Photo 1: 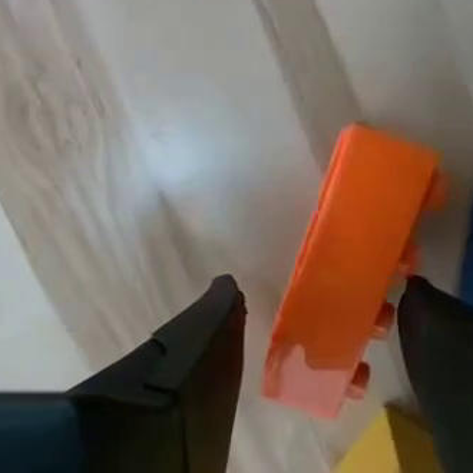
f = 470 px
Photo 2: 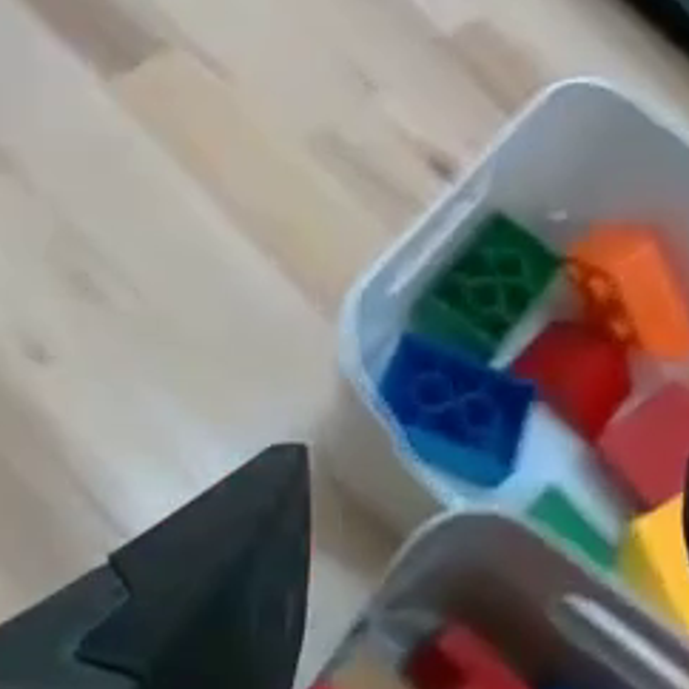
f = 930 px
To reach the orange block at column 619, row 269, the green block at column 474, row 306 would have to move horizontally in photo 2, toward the right.
